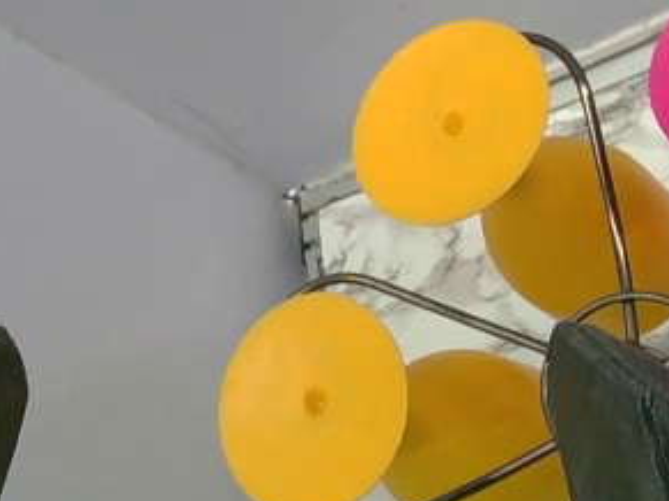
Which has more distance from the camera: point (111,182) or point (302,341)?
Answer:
Point (111,182).
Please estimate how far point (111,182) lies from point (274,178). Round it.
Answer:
Best guess: 20 cm.
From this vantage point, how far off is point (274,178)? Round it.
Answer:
About 81 cm.
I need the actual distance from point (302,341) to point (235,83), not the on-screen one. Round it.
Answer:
I get 42 cm.
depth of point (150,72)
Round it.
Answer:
Point (150,72) sits about 67 cm away.
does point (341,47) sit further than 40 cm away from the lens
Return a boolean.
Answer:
true
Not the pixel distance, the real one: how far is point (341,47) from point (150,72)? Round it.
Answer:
Approximately 14 cm.
